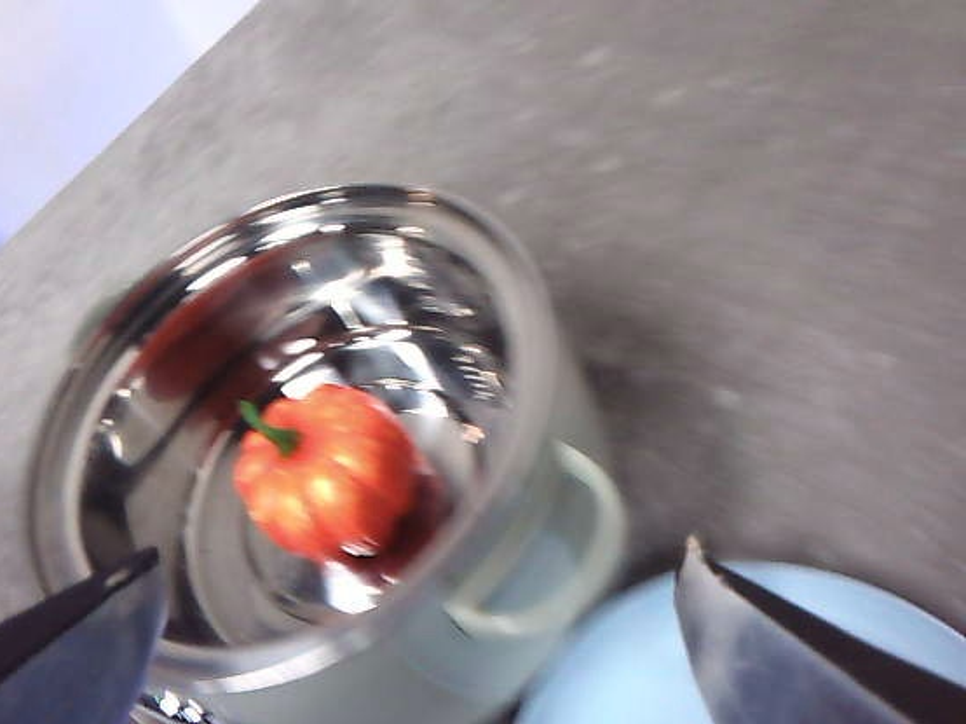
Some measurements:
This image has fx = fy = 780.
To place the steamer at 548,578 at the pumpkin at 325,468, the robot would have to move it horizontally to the left in the image.
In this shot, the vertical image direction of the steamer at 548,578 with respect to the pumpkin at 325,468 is down.
